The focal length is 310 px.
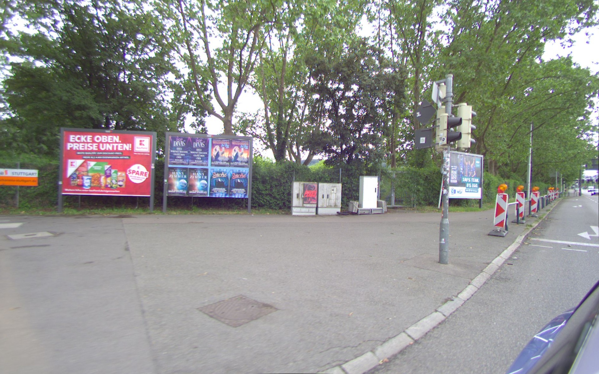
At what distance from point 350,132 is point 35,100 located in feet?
77.0

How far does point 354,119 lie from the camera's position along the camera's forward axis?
15980 millimetres

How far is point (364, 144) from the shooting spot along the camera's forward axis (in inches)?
619

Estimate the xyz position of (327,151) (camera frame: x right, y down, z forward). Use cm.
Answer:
(175, -172, 1708)

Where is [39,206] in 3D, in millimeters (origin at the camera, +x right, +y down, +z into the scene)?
(-11410, 1005, 13801)

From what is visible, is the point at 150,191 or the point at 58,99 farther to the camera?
the point at 58,99

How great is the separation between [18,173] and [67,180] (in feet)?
9.34

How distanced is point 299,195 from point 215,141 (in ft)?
14.5

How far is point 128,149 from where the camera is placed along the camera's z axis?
13379 mm

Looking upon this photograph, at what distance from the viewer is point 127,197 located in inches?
589

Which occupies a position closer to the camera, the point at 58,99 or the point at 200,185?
the point at 200,185

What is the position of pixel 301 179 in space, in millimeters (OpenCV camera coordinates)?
(333, -176, 16007)

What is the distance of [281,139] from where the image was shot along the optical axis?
24.5 meters

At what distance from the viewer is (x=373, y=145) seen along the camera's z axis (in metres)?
15.8

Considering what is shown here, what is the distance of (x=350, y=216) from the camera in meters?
13.7

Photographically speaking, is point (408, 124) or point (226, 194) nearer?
point (226, 194)

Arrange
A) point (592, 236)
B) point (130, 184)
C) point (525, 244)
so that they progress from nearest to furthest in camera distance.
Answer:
point (525, 244)
point (592, 236)
point (130, 184)

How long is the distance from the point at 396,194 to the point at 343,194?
12.0 ft

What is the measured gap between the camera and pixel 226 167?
14.1 metres

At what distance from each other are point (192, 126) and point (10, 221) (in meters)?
29.2

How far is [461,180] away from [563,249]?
11.4 m

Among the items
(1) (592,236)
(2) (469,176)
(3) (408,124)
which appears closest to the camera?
(1) (592,236)

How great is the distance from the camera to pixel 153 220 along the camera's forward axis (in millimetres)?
10868
